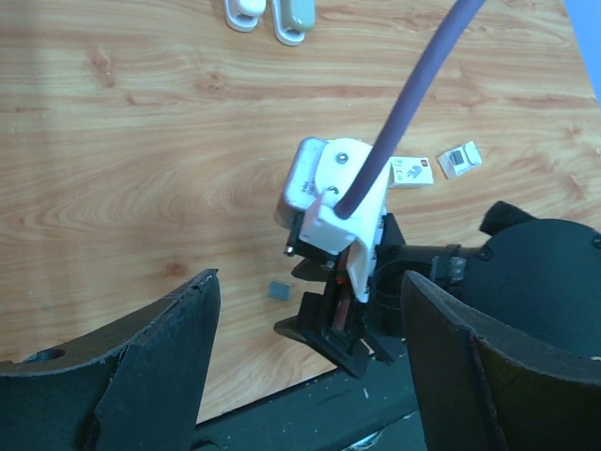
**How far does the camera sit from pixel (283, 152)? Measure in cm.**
Roughly 38.5 centimeters.

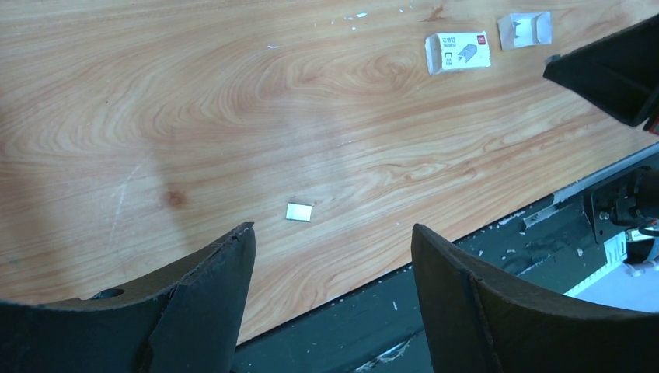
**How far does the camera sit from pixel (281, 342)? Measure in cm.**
Roughly 25.6 centimeters.

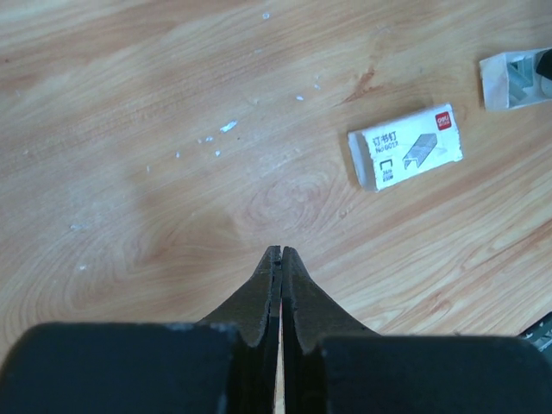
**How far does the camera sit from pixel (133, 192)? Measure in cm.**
Roughly 16.7 centimeters.

